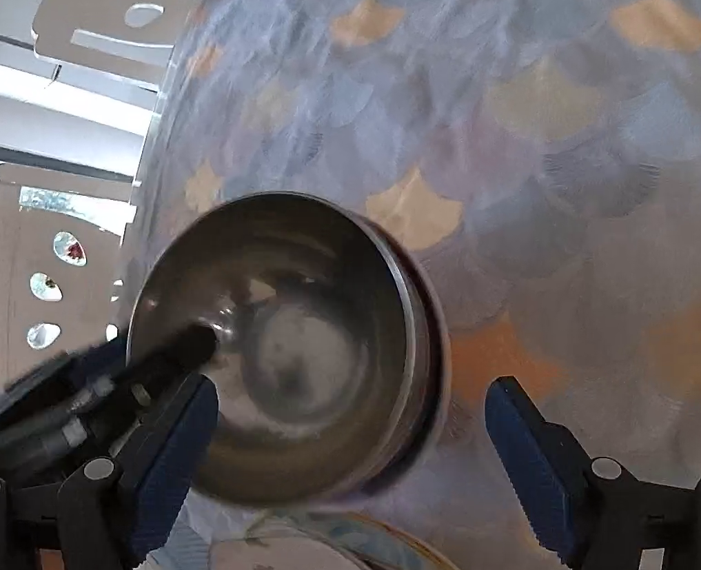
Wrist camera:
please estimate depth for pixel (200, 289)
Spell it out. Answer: One hundred ninety-nine millimetres
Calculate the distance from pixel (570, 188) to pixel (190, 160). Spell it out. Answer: Three hundred eight millimetres
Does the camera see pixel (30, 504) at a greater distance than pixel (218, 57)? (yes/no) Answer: No
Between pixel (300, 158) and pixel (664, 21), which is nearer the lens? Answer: Pixel (664, 21)
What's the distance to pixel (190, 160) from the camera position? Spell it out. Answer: Three hundred fifty-one millimetres
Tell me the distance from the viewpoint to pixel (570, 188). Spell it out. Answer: One hundred eighty-two millimetres
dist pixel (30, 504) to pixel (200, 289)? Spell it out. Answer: One hundred forty-three millimetres
